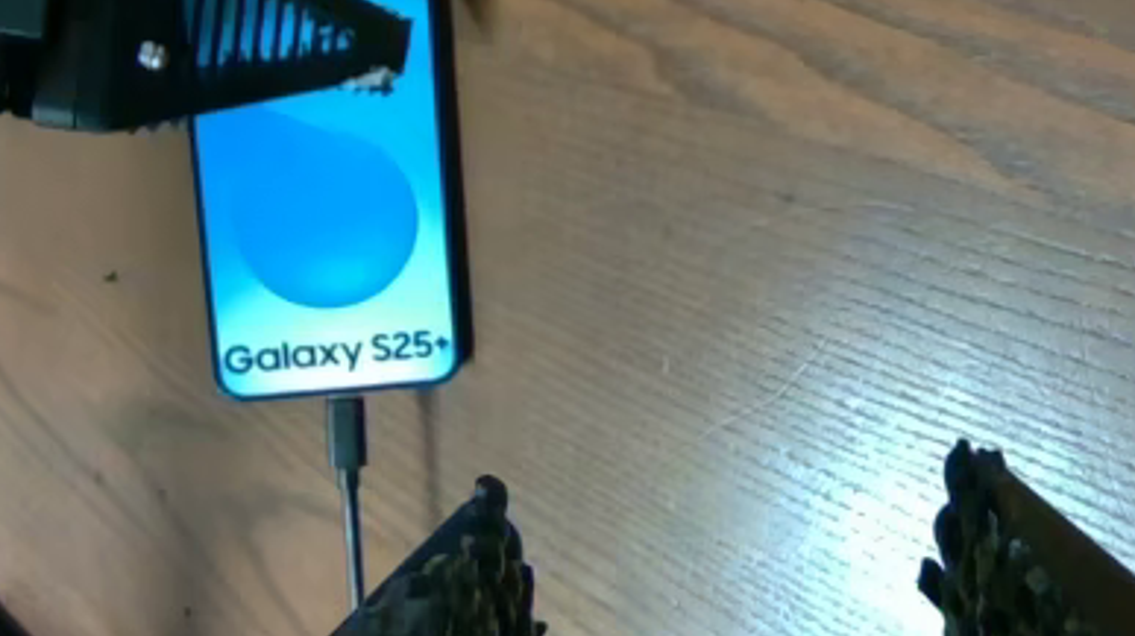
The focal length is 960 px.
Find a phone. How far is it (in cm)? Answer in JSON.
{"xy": [329, 165], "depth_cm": 28.8}
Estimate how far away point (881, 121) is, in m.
0.224
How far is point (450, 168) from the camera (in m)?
0.298
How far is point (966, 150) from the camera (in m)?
0.214
